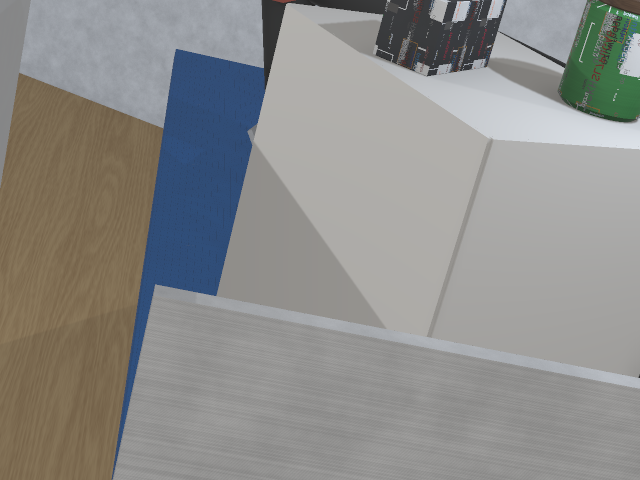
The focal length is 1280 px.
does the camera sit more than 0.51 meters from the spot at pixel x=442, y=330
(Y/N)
Y
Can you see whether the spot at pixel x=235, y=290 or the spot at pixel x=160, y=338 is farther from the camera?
The spot at pixel x=235, y=290
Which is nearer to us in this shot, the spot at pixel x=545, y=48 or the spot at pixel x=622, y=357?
The spot at pixel x=622, y=357
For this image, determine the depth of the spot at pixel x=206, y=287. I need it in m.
Around 1.86 meters
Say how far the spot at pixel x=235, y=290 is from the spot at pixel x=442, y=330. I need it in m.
Around 0.39 meters
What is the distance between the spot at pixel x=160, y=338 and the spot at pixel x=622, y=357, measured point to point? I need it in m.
Around 0.56 meters
